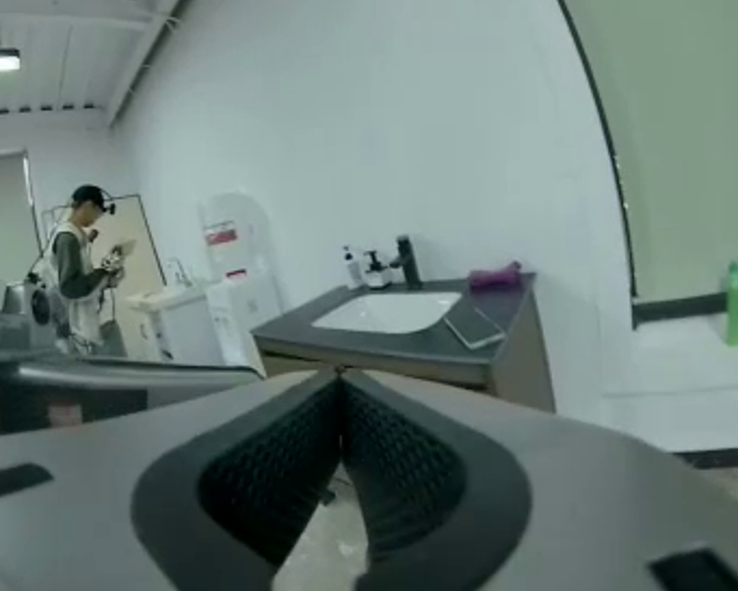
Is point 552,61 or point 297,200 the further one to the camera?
point 297,200

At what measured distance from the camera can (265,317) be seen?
1750 millimetres

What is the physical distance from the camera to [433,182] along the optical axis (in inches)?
40.98

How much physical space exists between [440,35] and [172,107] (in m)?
2.146

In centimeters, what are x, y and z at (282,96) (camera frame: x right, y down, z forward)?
(-39.6, -90.5, 127.5)

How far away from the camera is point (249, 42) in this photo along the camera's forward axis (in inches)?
49.74

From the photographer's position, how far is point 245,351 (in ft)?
5.500

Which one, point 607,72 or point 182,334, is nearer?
point 607,72

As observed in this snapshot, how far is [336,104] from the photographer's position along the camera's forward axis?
1.133m

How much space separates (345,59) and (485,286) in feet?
3.202

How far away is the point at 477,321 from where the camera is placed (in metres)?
0.744

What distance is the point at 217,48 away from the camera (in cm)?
141.6

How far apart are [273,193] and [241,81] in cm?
65.9

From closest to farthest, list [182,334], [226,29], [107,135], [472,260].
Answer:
[472,260], [226,29], [182,334], [107,135]

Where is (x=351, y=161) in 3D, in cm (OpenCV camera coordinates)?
(-6.4, -52.2, 119.7)

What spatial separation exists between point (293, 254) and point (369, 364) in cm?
95.9

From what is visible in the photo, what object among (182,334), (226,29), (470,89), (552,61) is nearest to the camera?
(552,61)

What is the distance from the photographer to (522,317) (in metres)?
0.824

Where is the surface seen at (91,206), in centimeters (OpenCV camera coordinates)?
(-161.0, -43.7, 147.0)

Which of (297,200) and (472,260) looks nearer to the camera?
(472,260)

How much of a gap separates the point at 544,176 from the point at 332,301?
845 millimetres

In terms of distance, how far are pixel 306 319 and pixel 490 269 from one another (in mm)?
638

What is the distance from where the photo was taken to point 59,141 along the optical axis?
2450mm
